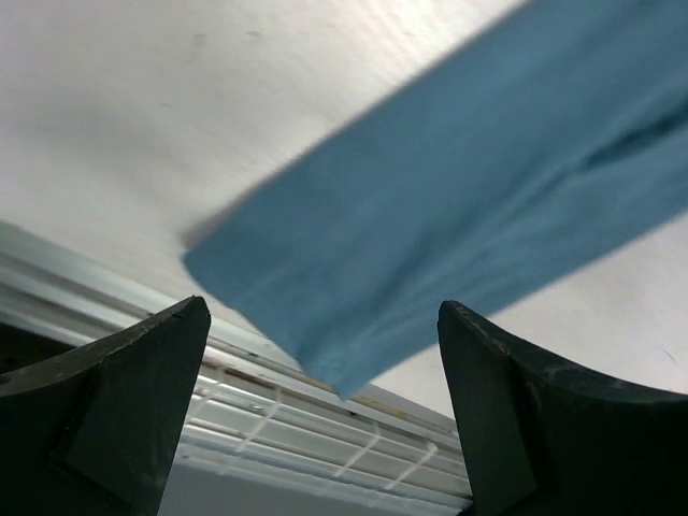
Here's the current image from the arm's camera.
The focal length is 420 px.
[INFO] range to the blue cloth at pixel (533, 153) from gripper tips: 155mm
